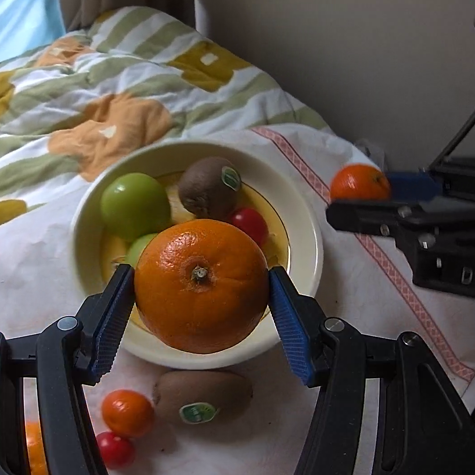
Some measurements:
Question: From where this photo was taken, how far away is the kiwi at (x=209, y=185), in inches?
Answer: Roughly 8.5 in.

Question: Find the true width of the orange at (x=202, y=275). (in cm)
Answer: It's about 5.2 cm across.

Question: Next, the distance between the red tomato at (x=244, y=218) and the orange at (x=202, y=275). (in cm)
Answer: My estimate is 12.8 cm.

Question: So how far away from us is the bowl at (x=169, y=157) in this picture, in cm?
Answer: Somewhere near 26.2 cm.

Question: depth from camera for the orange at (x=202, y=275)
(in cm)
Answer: Depth: 9.5 cm.

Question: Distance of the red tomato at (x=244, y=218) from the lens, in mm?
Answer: 217 mm from the camera.

